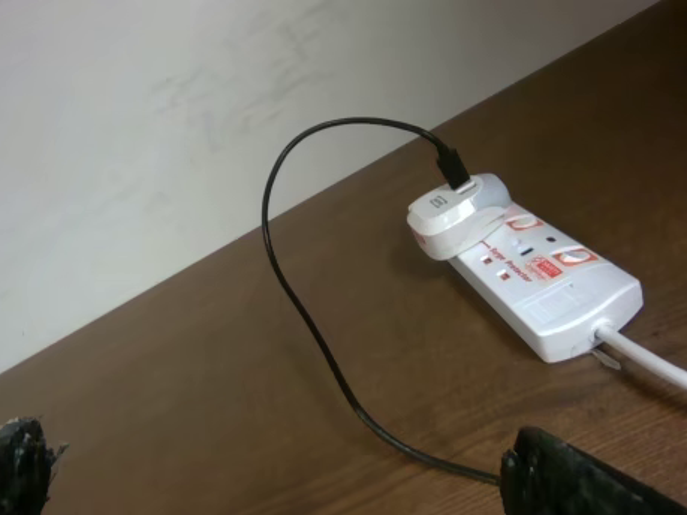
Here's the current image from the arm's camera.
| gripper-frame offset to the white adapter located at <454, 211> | 12.3 cm right, then 3.8 cm down, then 26.5 cm forward |
